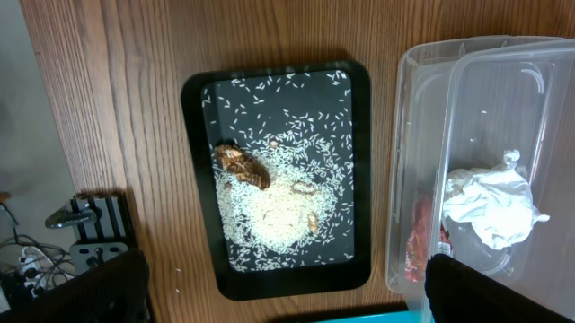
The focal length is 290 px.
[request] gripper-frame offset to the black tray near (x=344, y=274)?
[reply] right by 7.5 centimeters / down by 23.8 centimeters / forward by 21.7 centimeters
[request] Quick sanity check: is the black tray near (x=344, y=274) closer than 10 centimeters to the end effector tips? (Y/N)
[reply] N
